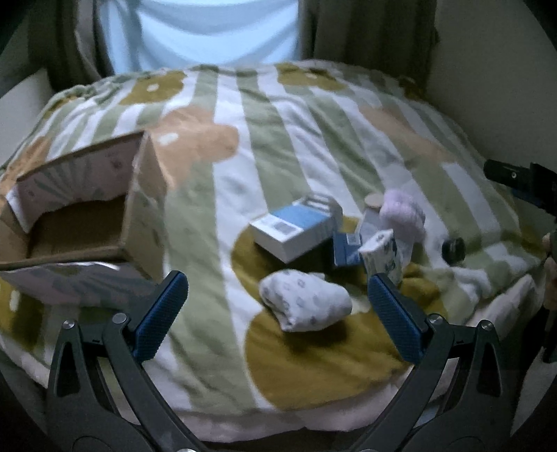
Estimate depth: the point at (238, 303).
about 7.7 inches
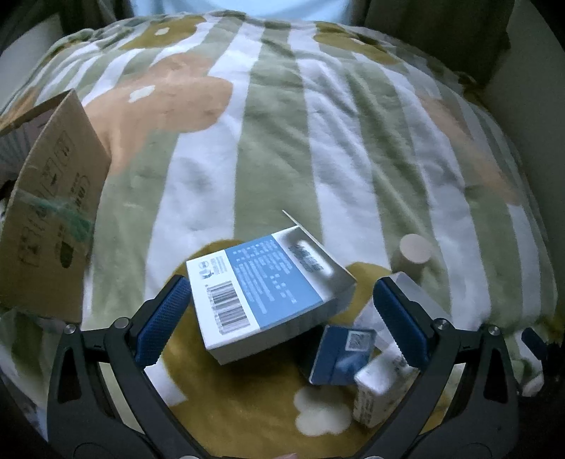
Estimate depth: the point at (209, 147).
about 7.5 inches
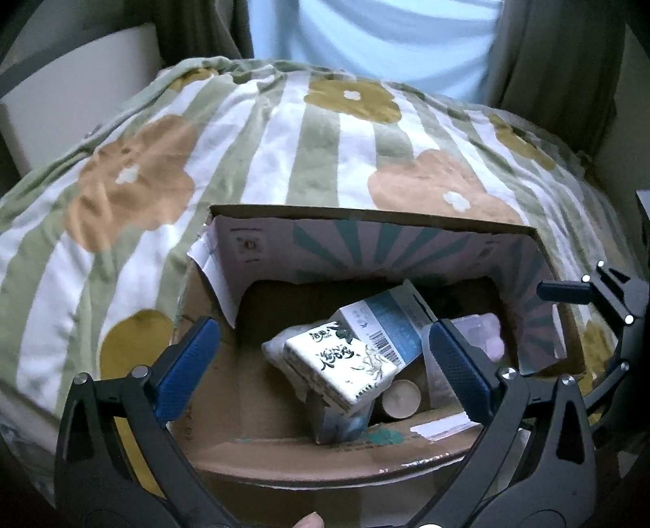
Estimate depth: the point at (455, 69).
about 28.0 inches
